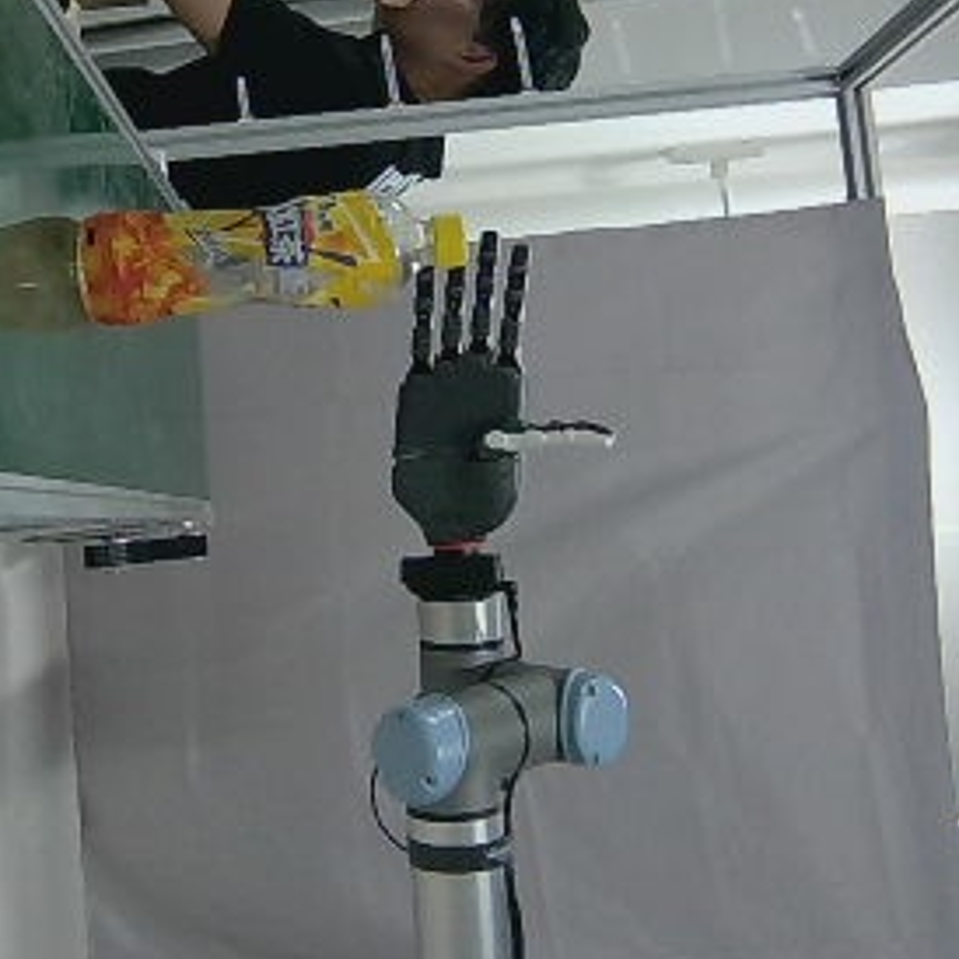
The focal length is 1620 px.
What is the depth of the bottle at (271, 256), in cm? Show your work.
Actual size ≈ 5.7 cm
Edges: (267, 209), (275, 300)
Size in pixels = √((275 − 267)² + (300 − 209)²) = 91 px
Depth = focal length × actual size ÷ size in pixels = 1620 × 5.7 ÷ 91 = 101.5 cm
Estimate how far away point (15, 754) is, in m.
1.495
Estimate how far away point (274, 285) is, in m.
1.013
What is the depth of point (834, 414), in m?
1.739
